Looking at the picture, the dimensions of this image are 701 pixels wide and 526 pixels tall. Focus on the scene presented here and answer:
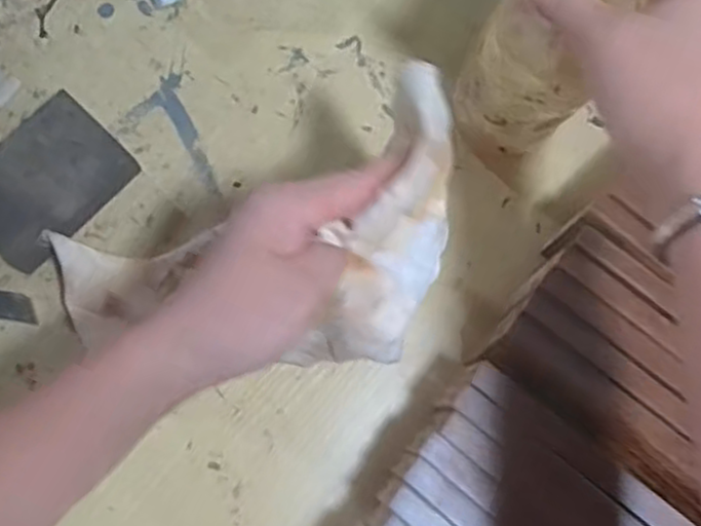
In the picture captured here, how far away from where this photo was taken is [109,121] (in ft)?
1.612

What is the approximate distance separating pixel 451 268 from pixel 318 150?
11.6 centimetres

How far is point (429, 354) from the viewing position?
0.481 meters

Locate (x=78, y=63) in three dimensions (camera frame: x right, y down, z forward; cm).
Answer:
(-19.0, -13.9, 50.5)

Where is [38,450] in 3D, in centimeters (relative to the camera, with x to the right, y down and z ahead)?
(-13.3, 7.8, 31.7)

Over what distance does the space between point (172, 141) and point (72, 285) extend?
0.383 ft

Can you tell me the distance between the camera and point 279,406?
0.471 metres

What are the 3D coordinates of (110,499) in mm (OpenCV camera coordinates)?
(-147, 141, 456)

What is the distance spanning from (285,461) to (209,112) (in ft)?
0.761

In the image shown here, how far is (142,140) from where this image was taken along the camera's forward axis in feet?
1.622

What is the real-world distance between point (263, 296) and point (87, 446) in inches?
3.95

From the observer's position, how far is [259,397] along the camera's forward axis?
0.472 m

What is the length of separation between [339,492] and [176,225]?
0.640 feet

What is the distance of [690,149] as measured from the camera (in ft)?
0.966

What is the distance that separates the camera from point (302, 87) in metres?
0.510

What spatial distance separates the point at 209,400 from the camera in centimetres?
47.0

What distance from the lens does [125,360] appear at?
1.034ft
